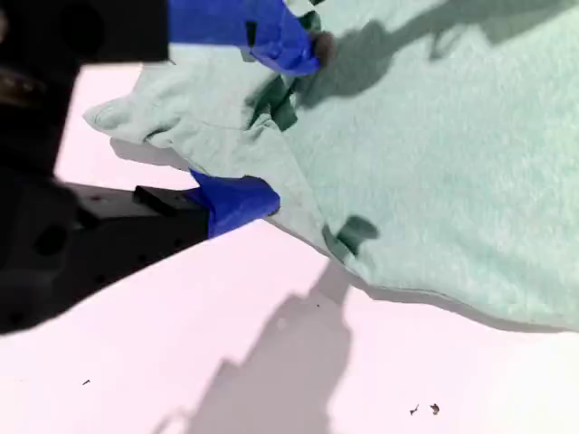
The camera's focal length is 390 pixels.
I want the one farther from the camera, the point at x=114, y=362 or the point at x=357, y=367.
The point at x=114, y=362

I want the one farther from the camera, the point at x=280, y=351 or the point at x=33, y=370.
The point at x=33, y=370

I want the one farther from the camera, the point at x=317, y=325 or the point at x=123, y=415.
The point at x=123, y=415

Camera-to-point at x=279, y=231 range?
17.9 centimeters

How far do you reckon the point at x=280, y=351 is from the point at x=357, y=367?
3.3 centimeters

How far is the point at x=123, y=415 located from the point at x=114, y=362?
2.7 centimeters

